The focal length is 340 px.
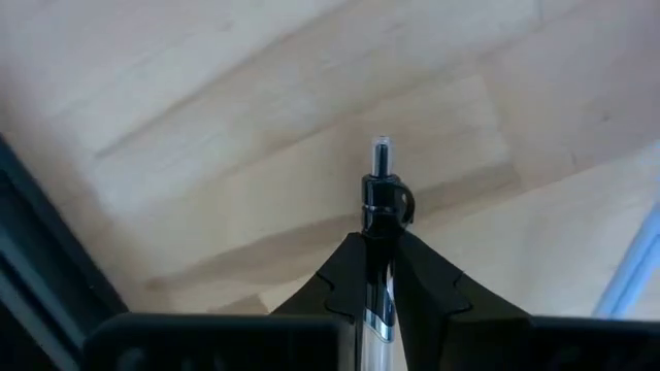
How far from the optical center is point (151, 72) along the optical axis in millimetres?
111

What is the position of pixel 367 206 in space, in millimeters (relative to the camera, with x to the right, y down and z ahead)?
(10, 5, 98)

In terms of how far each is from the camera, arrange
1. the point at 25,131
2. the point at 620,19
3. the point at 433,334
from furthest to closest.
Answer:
the point at 25,131 > the point at 620,19 > the point at 433,334

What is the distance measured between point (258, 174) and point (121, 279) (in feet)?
0.247

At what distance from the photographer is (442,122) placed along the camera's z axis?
10.7cm

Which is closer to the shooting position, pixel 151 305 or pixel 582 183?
pixel 582 183

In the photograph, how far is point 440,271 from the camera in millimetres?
76

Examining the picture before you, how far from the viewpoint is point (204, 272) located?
130 millimetres

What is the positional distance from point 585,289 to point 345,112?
10.6 cm

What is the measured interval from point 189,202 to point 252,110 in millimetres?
42

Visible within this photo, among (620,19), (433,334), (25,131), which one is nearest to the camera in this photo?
(433,334)

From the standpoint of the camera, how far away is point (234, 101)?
4.37 inches

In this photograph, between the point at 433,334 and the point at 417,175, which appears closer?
the point at 433,334

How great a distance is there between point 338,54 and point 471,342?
0.087 m

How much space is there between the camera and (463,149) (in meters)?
0.109

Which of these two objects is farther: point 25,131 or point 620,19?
point 25,131

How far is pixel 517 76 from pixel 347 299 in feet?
0.282

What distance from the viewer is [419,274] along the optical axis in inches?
2.96

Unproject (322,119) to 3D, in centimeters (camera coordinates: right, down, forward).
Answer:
(-0.4, -2.3, 11.0)

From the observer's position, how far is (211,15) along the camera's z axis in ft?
0.342

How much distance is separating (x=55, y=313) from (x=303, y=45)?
13.8cm

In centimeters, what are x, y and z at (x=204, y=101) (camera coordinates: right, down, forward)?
(-4.3, -3.0, 11.2)

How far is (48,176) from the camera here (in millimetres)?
125
